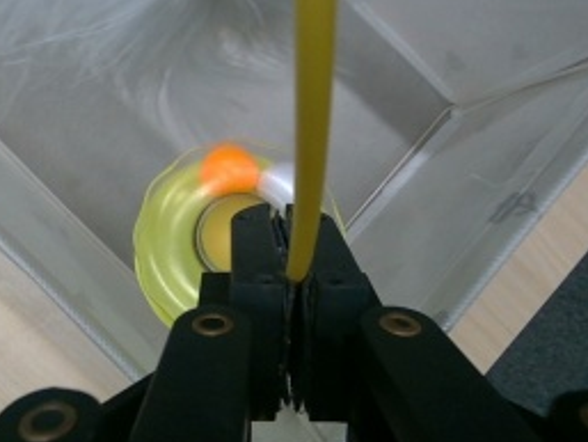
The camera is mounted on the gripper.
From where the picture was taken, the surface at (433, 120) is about 16.0 in away.
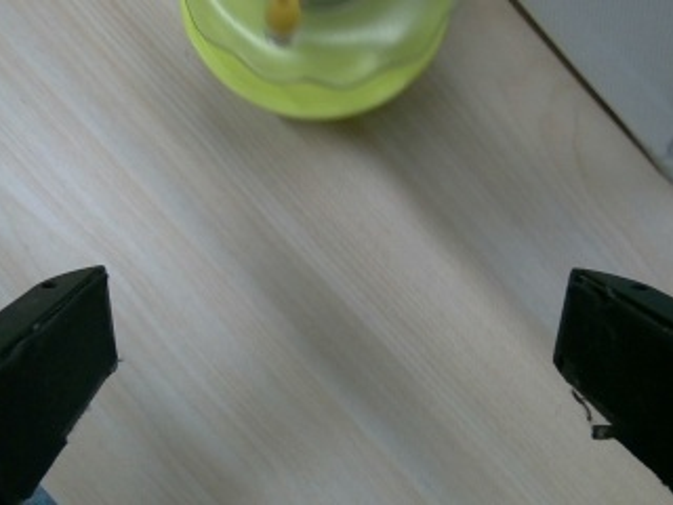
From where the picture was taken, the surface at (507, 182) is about 7.3 in away.
